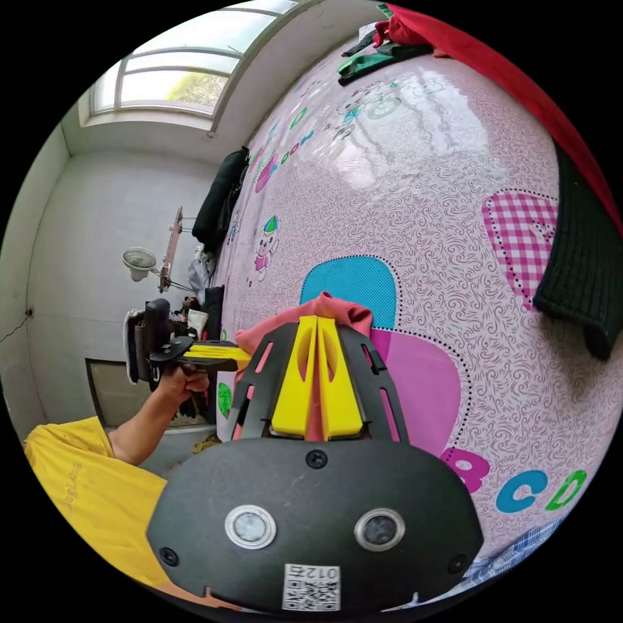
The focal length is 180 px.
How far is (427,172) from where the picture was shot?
0.326 feet

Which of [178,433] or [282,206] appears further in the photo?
[178,433]

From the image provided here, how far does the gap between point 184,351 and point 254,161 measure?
0.876m

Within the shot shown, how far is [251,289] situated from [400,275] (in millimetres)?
297

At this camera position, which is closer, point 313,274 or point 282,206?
point 313,274

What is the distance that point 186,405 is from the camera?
1.744 ft

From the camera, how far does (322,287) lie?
0.617ft

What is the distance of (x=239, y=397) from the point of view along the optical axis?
0.224 ft

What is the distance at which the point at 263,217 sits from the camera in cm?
35.7

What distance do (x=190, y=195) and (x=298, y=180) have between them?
187.5 centimetres

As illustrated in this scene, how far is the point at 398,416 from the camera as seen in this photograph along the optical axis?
0.064 m

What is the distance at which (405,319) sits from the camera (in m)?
0.116

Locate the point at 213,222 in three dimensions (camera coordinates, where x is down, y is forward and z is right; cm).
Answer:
(-45.7, 71.5, -47.4)

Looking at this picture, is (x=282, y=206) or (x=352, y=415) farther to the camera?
(x=282, y=206)

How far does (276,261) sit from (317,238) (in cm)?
10.0

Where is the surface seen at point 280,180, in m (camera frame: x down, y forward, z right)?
(-0.299, 0.324, -0.072)

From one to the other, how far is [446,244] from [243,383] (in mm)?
142

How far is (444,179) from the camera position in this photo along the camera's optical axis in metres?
0.090

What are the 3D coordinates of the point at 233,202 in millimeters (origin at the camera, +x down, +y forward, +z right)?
(-562, 729, -384)

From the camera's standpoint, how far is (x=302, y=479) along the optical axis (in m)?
0.039

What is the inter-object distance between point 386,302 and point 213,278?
3.185ft

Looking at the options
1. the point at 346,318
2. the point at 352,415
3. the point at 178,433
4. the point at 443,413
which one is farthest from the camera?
the point at 178,433

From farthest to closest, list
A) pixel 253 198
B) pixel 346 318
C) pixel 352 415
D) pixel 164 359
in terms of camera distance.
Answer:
pixel 253 198 > pixel 164 359 > pixel 346 318 > pixel 352 415
